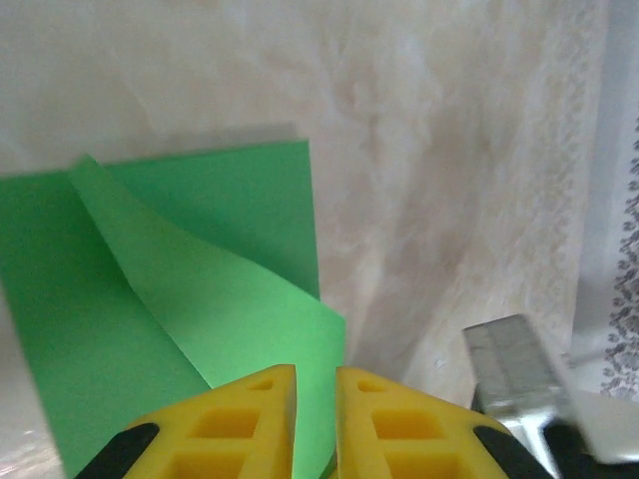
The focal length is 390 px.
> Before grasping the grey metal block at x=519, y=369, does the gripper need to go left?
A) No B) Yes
A
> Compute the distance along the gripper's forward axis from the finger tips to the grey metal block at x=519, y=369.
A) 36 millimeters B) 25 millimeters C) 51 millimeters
B
